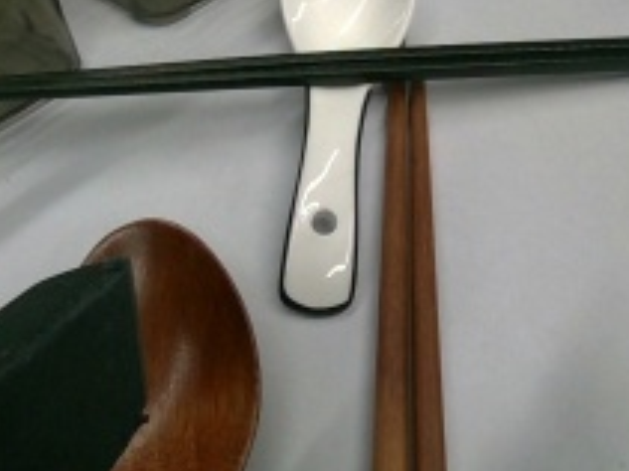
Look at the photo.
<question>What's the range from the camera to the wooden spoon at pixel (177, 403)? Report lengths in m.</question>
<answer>Maybe 0.129 metres.</answer>
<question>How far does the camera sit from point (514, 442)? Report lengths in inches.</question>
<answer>It's 5.2 inches away.</answer>
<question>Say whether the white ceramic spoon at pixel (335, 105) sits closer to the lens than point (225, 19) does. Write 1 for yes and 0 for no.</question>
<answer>1</answer>
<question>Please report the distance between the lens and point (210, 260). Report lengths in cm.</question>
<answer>Roughly 14.3 centimetres from the viewpoint.</answer>
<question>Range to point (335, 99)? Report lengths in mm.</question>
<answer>That's 177 millimetres.</answer>
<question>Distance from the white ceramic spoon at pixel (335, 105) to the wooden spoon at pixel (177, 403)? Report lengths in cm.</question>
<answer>It comes to 8.8 centimetres.</answer>
